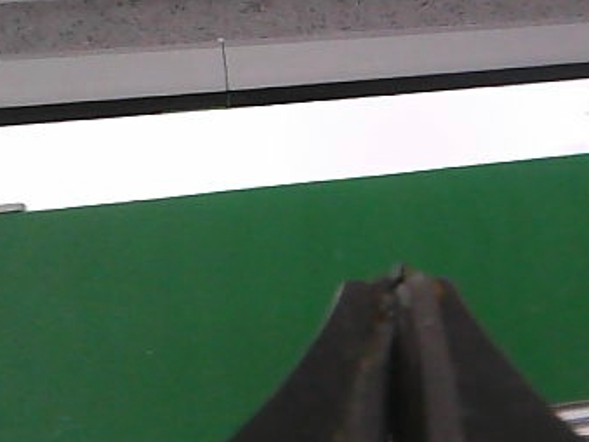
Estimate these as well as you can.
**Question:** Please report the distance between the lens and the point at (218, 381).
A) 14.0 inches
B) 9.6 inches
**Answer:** A

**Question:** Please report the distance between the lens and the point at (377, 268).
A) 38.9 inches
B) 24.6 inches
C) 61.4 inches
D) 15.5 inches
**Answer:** D

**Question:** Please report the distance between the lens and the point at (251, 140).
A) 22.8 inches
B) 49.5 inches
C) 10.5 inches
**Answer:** A

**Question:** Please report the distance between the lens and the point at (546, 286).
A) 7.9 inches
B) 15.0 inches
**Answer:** B

